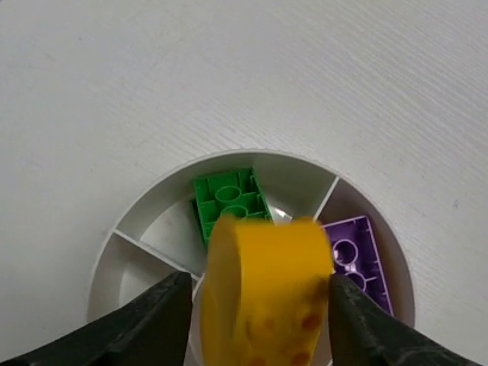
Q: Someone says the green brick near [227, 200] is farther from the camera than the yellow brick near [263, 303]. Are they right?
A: yes
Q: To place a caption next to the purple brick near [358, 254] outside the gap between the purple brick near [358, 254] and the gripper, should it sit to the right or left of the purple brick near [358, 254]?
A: right
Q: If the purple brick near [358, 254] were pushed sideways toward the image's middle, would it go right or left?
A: left
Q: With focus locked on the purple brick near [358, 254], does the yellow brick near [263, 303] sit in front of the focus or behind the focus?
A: in front of the focus
